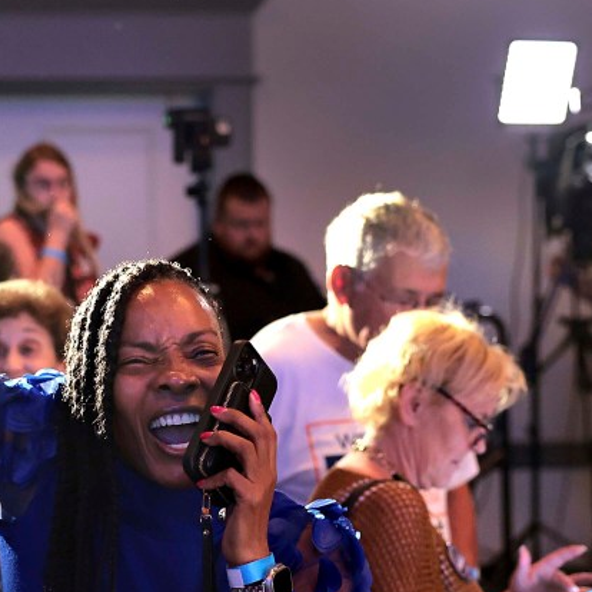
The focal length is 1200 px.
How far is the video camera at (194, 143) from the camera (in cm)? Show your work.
Edge pixels: (199, 105), (199, 173)
True span ≈ 20.7 cm
Span in pixels = 173 − 105 = 68 px
Depth = focal length × true span / span in pixels = 1200 × 20.7 / 68 = 365.3 cm
